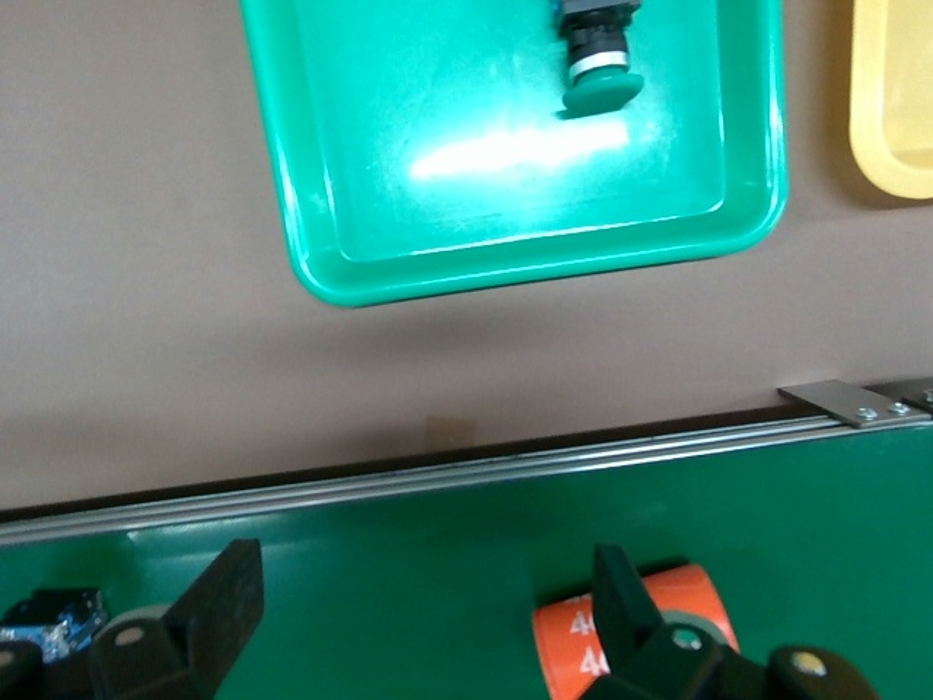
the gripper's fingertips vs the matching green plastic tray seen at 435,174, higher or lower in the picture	Lower.
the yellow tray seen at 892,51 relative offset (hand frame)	Right: 22.4 centimetres / up: 19.5 centimetres / forward: 13.8 centimetres.
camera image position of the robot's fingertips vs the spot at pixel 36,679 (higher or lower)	Higher.
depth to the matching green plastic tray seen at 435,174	30.2 centimetres.
